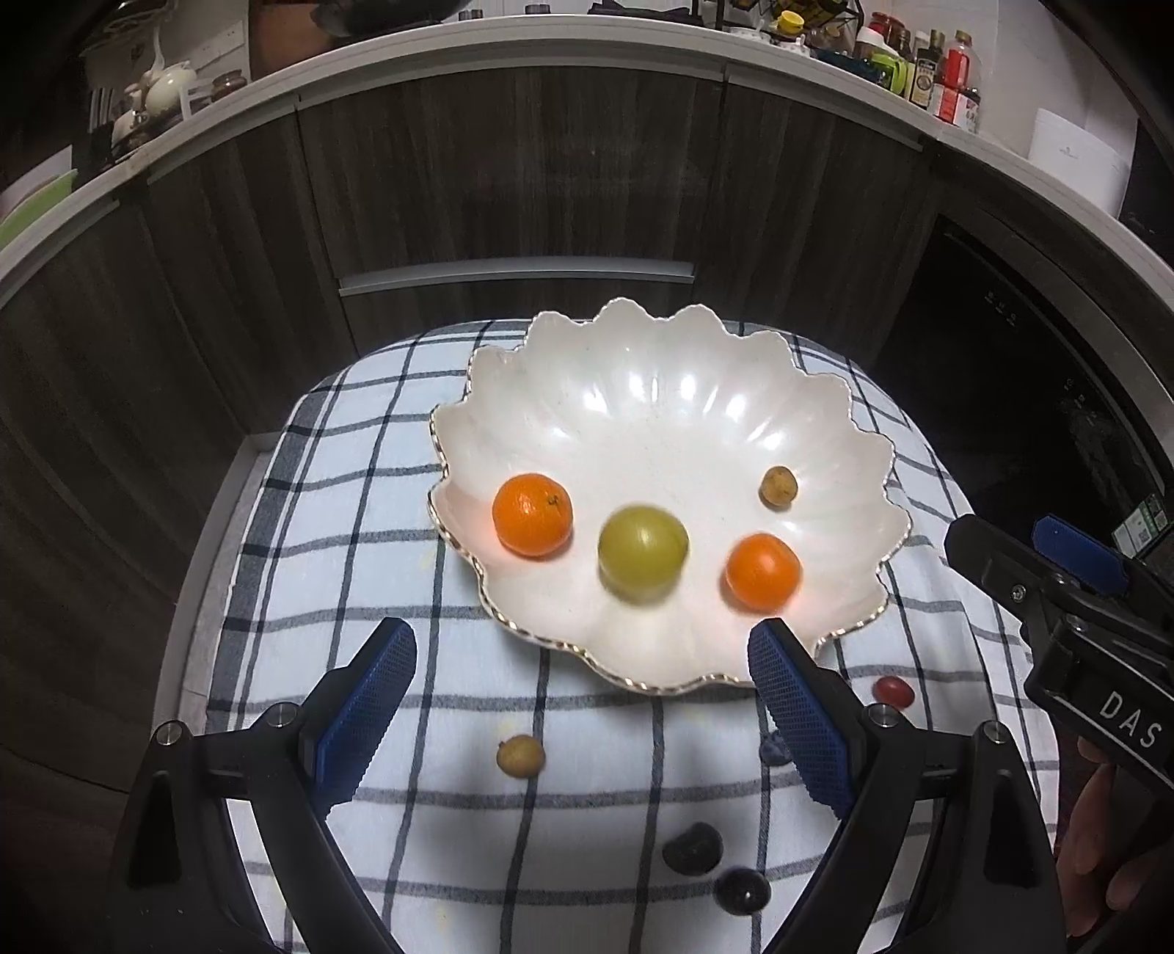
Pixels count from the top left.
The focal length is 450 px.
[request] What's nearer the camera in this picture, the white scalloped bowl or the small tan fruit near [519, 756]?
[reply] The small tan fruit
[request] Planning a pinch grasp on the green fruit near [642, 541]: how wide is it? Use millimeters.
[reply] About 45mm
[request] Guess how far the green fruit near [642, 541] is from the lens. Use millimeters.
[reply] About 218mm
